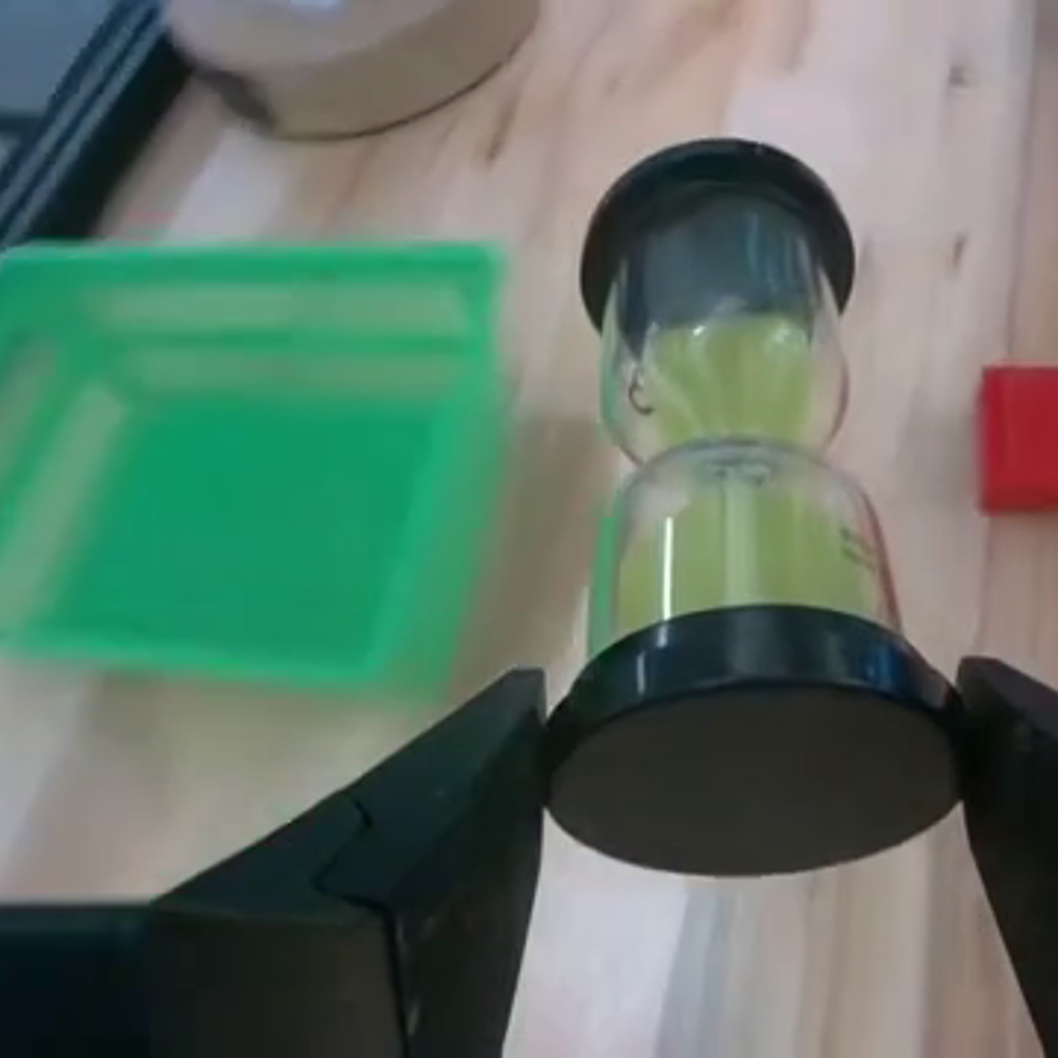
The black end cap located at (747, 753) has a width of 40 mm.
